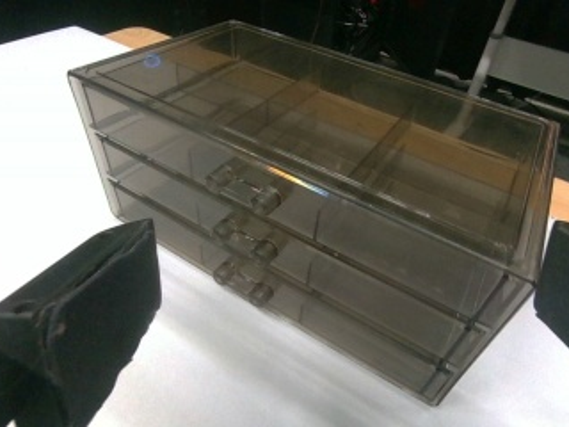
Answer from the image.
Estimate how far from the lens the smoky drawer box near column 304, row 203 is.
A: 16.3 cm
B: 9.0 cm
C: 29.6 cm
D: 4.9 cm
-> A: 16.3 cm
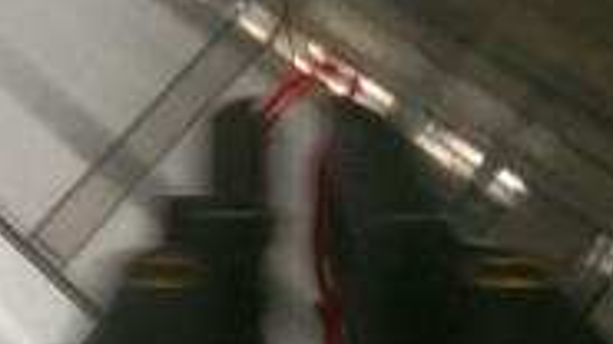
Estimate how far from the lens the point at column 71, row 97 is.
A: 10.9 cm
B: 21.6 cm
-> B: 21.6 cm
